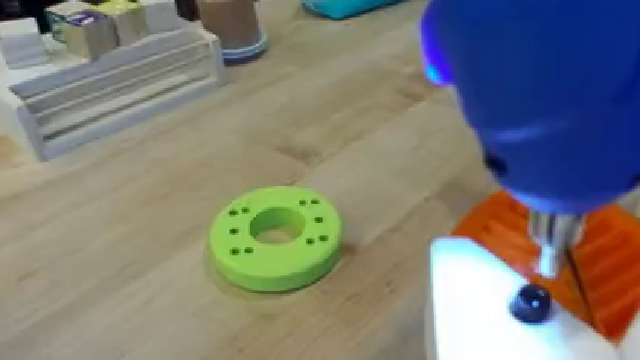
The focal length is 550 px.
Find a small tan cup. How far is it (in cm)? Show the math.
Position in the image: (227, 14)
Edge pixels: (202, 20), (254, 9)
Size in the image = sqrt((254 - 202)**2 + (20 - 9)**2) = 53 px
True size ~ 5.4 cm
Depth = focal length * true size / size in the image = 550 * 5.4 / 53 = 56.0 cm
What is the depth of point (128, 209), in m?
0.411
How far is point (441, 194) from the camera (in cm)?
44.6
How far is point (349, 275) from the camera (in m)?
0.374
